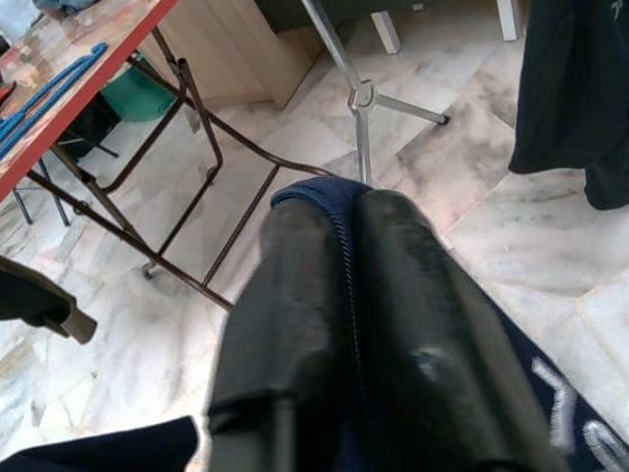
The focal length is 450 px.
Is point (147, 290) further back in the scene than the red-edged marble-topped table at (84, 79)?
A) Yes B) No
A) Yes
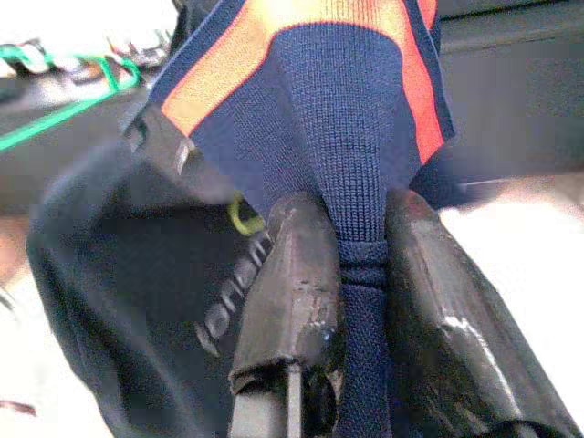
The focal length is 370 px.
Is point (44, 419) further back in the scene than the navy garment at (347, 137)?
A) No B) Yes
B) Yes
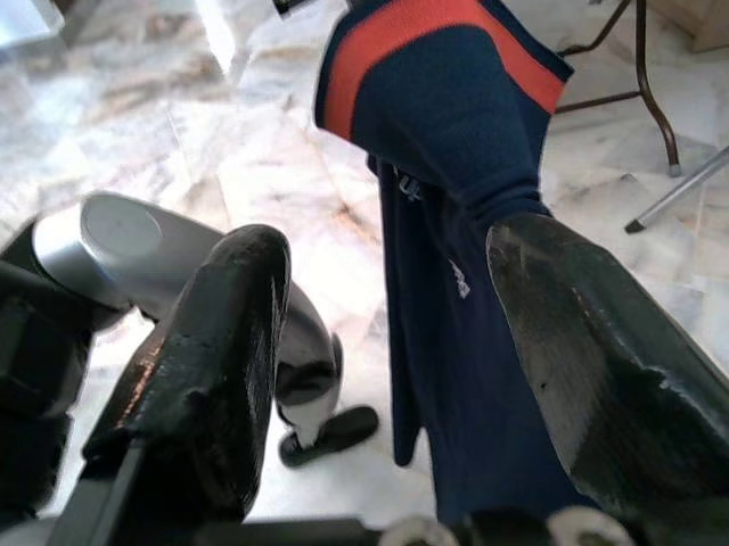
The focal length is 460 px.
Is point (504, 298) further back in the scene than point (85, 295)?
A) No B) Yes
A) No
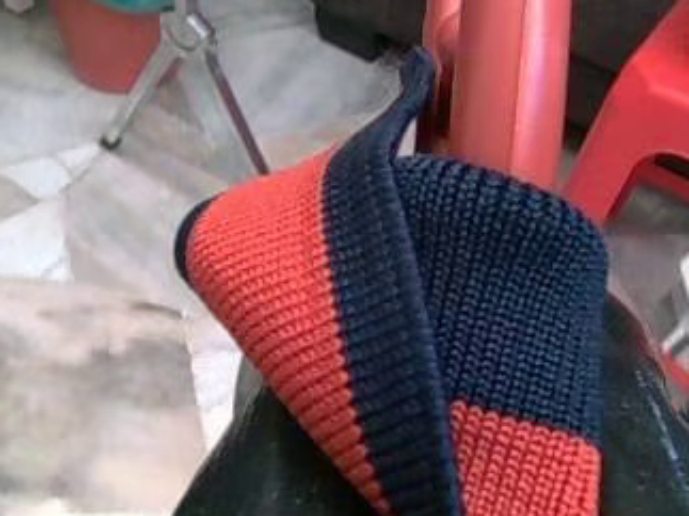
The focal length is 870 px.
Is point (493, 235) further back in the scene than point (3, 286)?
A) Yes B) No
B) No
